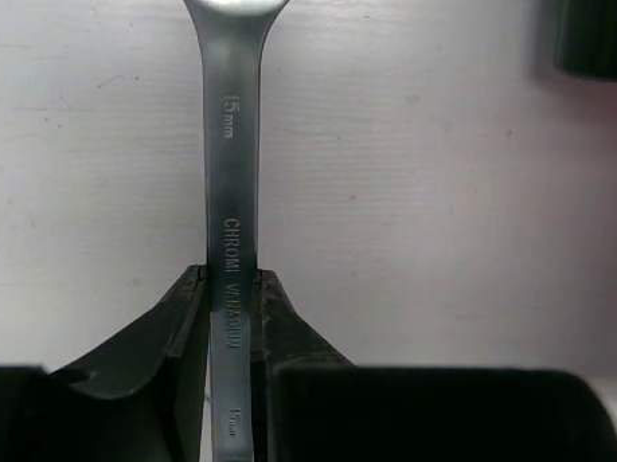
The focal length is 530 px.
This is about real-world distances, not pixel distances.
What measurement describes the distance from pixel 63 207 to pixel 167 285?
0.05 m

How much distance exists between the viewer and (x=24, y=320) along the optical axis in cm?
21.8

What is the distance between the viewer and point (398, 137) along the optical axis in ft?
0.68

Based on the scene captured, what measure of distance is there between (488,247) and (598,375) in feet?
0.29

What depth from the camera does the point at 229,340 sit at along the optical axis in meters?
0.15

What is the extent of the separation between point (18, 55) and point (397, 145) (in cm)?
14.4

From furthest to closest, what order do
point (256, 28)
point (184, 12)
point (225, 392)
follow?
1. point (184, 12)
2. point (225, 392)
3. point (256, 28)

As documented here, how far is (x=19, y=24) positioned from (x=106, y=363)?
0.15 metres

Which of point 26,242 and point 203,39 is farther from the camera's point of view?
point 26,242

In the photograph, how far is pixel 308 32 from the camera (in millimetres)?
187

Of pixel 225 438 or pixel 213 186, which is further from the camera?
pixel 225 438

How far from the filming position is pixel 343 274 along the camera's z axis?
0.23 m

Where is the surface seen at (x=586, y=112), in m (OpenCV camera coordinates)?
(0.105, -0.045, 0.210)

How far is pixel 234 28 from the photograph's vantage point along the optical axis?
12.0 centimetres

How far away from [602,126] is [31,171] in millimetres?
221

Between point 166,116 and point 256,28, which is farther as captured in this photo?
point 166,116

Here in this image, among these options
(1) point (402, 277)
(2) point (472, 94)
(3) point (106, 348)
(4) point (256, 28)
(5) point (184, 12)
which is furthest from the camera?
(1) point (402, 277)

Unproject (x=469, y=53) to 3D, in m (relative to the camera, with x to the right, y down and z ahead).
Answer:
(0.058, -0.065, 0.197)

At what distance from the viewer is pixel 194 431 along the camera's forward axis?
0.338 ft

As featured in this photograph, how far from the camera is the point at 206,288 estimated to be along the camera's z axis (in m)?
0.13

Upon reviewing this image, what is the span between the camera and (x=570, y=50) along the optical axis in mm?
169

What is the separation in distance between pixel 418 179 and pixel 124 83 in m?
0.12

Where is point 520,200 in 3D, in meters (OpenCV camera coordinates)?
(0.085, -0.012, 0.221)
